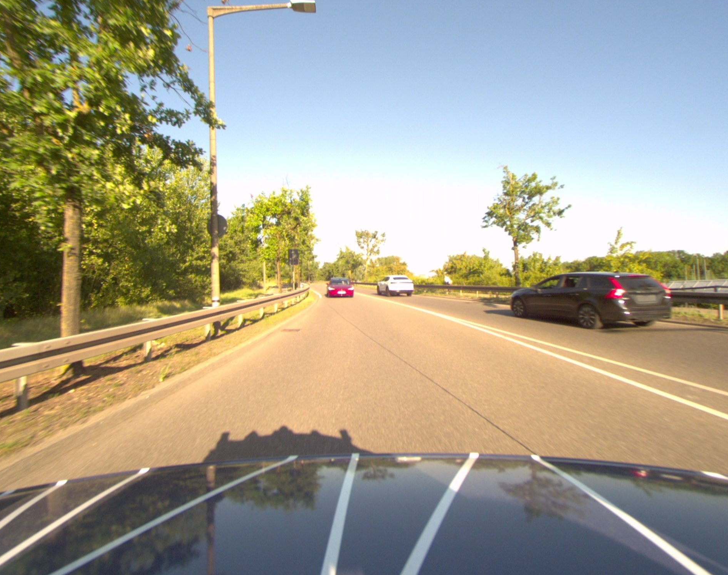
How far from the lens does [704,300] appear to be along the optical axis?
7.09 m

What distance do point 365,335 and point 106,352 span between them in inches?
250

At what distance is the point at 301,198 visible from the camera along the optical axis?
15.6 metres

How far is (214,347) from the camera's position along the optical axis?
770 cm

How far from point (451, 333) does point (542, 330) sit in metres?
2.56

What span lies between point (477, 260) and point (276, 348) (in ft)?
95.2

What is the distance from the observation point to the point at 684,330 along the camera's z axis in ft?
23.1

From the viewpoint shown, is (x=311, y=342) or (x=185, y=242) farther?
(x=185, y=242)

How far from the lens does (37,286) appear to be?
13497 millimetres

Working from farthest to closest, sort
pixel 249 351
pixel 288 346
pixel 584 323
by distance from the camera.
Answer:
pixel 584 323
pixel 288 346
pixel 249 351

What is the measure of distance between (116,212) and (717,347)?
1125 centimetres

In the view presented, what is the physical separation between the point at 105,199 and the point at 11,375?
8.24 feet

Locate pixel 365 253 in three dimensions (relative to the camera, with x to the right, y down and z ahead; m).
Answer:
(0.36, -6.27, 64.58)

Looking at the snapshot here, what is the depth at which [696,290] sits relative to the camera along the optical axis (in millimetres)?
7302

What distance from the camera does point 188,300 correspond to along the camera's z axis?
1822cm

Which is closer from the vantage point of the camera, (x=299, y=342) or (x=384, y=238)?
(x=299, y=342)

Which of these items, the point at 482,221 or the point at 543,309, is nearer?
the point at 543,309

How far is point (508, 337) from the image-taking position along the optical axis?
8981mm

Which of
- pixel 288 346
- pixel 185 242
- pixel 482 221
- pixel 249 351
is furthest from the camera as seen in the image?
pixel 482 221

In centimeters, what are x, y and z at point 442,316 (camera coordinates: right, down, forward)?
(301, 110, 1359)

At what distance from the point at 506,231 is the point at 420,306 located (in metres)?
6.48

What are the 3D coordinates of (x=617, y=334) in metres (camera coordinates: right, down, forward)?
(6.43, 1.18, 9.07)

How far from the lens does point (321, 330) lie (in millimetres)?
10811
